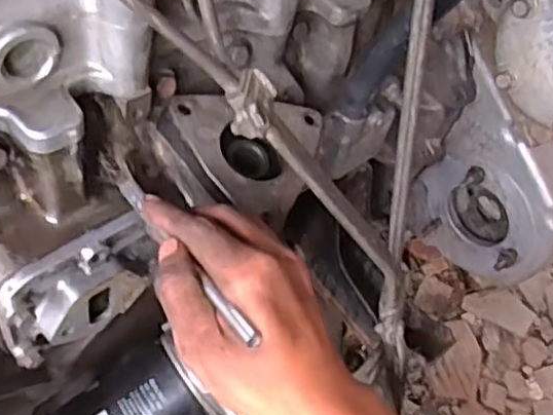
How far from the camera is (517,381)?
2.689ft

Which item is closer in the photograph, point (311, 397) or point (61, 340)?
point (311, 397)

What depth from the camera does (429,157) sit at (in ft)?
2.081

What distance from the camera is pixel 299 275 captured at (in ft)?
1.111

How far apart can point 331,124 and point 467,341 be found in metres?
0.464

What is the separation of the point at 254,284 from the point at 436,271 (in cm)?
63.8

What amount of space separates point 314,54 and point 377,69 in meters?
0.058

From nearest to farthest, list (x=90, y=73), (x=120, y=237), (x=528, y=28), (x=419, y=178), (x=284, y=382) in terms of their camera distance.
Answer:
(x=284, y=382), (x=90, y=73), (x=120, y=237), (x=528, y=28), (x=419, y=178)

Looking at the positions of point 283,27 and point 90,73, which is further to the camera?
point 283,27

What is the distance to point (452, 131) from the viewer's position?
618 mm

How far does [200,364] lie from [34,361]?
0.135 meters

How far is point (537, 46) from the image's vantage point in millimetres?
460

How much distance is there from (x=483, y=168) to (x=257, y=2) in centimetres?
27.9

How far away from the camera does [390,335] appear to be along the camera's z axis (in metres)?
0.356

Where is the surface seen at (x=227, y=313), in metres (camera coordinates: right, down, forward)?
(-0.023, 0.051, 0.324)

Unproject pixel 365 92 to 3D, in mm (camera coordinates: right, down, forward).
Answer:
(63, -80, 474)

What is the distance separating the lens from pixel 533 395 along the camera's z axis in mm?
810

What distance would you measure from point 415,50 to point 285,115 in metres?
0.112

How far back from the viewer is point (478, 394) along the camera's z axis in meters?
0.804

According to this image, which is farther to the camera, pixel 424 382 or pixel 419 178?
pixel 424 382

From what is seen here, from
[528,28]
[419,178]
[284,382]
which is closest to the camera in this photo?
[284,382]

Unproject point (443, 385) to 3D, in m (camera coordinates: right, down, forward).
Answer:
(0.207, 0.221, 0.812)

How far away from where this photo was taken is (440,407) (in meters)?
0.800
